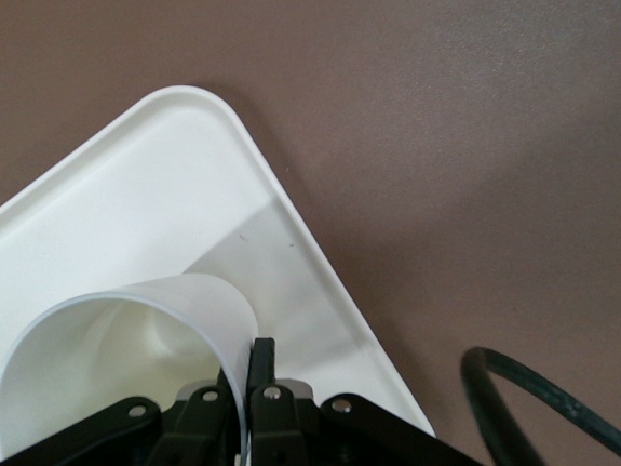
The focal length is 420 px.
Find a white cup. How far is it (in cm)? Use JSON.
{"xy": [147, 338], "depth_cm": 19.8}
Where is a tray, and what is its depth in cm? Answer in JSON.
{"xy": [171, 192], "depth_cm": 20.5}
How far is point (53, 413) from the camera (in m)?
0.144
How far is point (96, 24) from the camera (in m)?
0.209
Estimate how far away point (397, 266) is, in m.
0.190
